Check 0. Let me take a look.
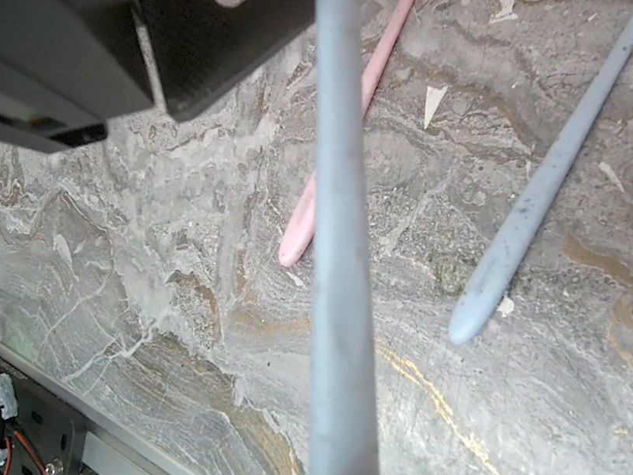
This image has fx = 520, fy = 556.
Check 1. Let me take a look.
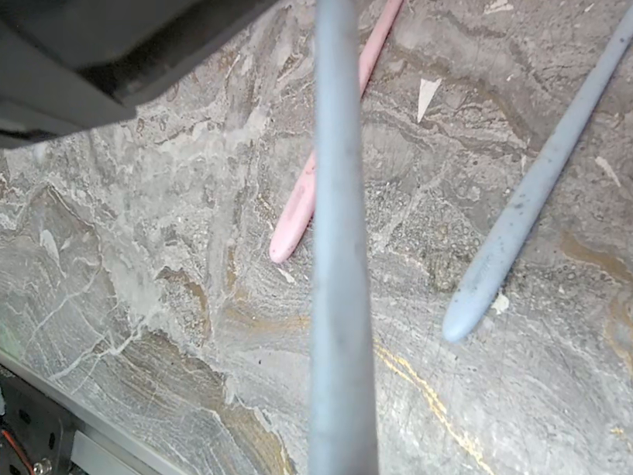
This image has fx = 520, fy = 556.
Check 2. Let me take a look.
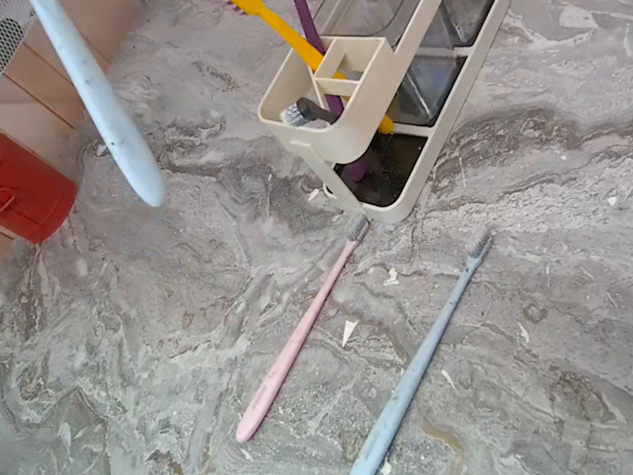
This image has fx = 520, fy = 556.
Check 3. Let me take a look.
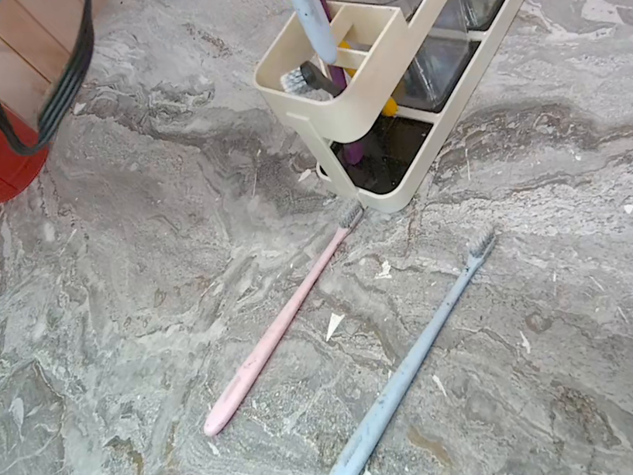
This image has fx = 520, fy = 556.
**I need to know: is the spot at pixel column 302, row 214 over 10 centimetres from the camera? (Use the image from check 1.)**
Yep

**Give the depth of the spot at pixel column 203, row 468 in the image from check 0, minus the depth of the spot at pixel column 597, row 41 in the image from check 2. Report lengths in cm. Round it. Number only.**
-7

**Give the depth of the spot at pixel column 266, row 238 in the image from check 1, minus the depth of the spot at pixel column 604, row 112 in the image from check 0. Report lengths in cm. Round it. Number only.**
9

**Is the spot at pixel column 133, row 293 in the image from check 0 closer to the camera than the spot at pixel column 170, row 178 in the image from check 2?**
Yep

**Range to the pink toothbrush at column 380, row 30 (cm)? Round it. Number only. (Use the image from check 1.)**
25

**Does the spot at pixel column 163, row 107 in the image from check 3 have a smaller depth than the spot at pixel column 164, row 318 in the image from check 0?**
Nope

